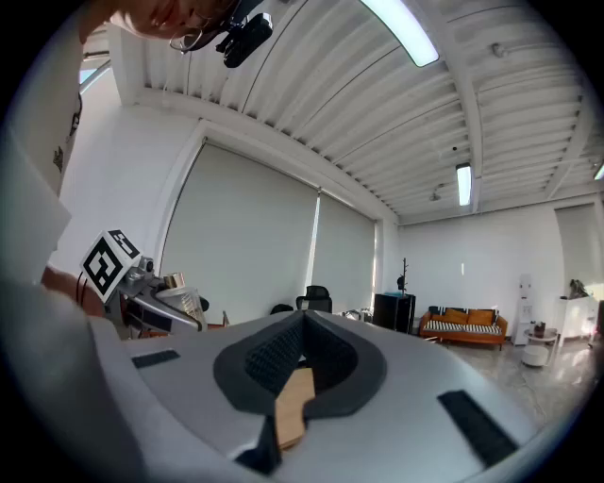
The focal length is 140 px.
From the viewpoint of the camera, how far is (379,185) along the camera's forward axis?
2500 mm

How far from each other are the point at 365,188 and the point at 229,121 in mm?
2587

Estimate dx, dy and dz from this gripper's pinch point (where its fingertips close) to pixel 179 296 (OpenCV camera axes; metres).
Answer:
(-0.160, 0.023, 0.044)

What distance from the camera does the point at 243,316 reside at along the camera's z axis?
59.14 inches

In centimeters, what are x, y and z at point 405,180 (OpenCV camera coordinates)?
(186.9, -110.7, 218.5)

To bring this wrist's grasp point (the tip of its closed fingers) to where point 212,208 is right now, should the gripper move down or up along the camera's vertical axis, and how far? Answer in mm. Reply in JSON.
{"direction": "up", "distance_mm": 428}

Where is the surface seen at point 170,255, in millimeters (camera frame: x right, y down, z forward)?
(-1362, 146, 1150)

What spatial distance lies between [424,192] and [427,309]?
279.2 centimetres

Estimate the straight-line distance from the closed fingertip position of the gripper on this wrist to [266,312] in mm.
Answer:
1831

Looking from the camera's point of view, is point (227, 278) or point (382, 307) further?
point (382, 307)

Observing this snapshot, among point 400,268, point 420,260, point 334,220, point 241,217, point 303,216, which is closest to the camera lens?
point 241,217

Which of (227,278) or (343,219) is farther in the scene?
(343,219)

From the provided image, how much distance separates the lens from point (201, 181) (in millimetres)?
1384

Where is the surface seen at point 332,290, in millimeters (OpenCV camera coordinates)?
(491, 825, 2300)

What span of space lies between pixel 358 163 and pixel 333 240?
52.51 inches

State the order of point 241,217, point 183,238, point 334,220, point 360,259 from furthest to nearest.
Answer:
point 360,259 > point 334,220 > point 241,217 > point 183,238

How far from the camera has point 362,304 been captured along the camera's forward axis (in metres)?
2.776

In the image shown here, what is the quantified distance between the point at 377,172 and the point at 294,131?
1499 millimetres

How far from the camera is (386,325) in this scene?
154.9 cm

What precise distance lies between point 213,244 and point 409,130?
8.803 ft

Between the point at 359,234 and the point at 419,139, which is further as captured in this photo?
the point at 359,234

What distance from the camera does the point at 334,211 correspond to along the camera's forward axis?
8.282 feet

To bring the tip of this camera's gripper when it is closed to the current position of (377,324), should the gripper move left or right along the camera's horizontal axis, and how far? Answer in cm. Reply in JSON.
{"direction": "right", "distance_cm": 103.6}

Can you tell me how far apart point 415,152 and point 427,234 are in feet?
8.342

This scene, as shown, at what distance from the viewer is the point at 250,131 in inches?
58.85

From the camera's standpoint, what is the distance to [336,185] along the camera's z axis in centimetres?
230.0

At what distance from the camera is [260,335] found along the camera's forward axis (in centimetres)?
6.4
